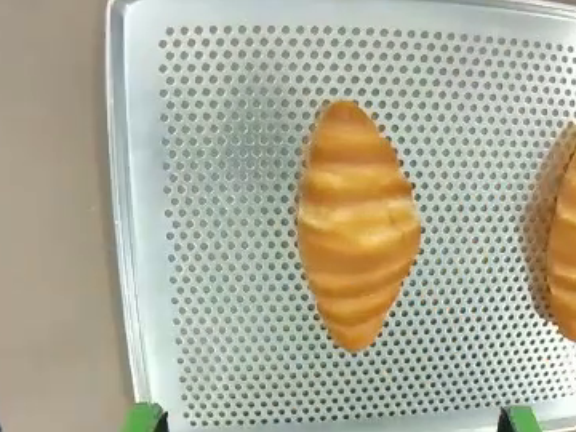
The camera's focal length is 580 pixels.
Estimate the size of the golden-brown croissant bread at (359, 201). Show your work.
True span: about 14.1 cm
Opposite edges: (359, 108), (359, 349)
Span in the image = 349 - 108 = 241 px
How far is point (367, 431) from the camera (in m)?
0.398
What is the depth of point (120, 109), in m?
0.306
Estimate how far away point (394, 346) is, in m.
0.380
